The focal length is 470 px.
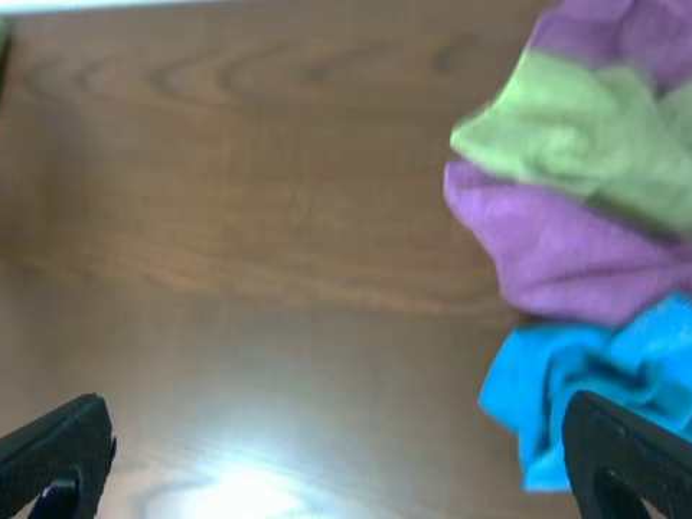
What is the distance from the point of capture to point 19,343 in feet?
1.722

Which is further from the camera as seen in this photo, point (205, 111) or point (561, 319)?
point (205, 111)

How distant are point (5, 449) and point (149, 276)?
1.534 ft

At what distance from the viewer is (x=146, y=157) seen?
53.4cm

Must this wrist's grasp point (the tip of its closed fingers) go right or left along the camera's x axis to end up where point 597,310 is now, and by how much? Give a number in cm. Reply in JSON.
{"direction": "right", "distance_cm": 19.5}

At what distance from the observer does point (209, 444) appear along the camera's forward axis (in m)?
0.456

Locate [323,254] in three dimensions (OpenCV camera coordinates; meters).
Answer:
(-0.023, -0.005, 0.467)

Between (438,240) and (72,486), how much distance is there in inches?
15.49

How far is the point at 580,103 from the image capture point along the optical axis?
1.335 feet

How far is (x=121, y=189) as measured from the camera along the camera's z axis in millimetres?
533

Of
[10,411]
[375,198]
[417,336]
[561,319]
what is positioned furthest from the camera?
[10,411]

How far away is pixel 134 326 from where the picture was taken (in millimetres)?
497

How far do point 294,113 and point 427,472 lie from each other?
0.378 m

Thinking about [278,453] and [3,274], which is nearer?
[278,453]

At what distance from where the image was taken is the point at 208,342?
18.72 inches

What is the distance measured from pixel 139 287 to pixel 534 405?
40.6 cm

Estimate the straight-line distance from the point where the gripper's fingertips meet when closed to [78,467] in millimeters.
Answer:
47

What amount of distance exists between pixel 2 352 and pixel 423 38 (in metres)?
0.590

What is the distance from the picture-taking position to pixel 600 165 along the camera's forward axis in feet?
1.260

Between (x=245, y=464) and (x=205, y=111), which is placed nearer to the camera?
(x=245, y=464)

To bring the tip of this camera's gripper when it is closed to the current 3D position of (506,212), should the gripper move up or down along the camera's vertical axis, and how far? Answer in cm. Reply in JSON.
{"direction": "up", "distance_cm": 7.5}

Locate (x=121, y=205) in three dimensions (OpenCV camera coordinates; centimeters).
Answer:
(-25.9, -6.2, 52.9)

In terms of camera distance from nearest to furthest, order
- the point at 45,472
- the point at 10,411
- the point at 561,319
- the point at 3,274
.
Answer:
the point at 45,472, the point at 561,319, the point at 10,411, the point at 3,274

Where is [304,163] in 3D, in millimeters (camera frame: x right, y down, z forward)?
(-43, -101, 490)

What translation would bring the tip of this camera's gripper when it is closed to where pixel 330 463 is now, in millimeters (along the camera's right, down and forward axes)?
(-11, 153, 334)

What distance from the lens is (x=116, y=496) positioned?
1.531 feet

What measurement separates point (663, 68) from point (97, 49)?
0.618 meters
